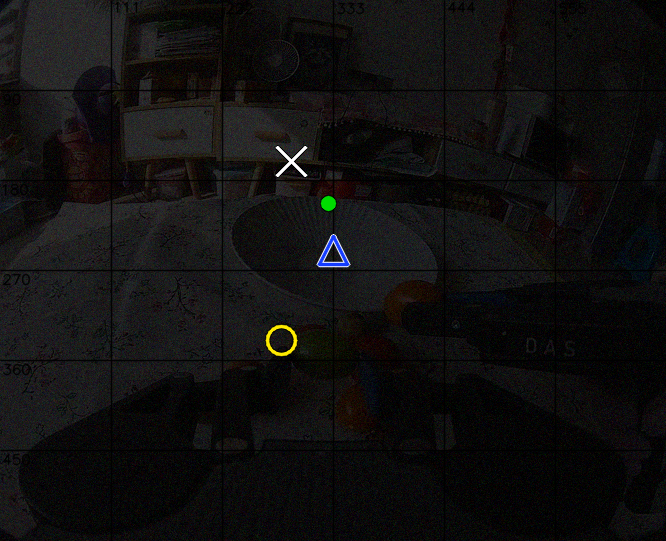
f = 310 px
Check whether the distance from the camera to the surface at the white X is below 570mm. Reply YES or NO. NO.
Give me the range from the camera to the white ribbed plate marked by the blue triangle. The white ribbed plate marked by the blue triangle sits about 350mm away.
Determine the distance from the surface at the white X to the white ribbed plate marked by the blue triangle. Looks like 883mm.
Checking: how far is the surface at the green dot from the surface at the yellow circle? I get 205mm.
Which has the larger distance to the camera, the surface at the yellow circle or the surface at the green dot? The surface at the green dot is farther.
